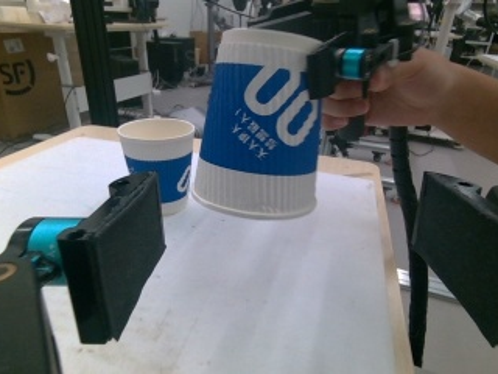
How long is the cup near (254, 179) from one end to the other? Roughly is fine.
93 mm.
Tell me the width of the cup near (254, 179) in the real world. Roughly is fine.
61 mm.
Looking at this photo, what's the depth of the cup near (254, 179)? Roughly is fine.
173 mm.
